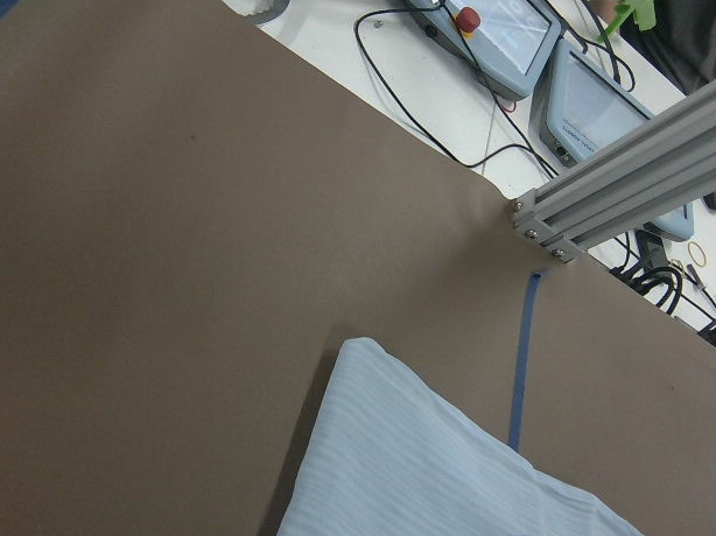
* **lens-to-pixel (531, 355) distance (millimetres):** 409
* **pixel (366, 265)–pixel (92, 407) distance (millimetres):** 182
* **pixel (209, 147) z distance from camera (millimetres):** 329
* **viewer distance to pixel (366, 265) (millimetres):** 359
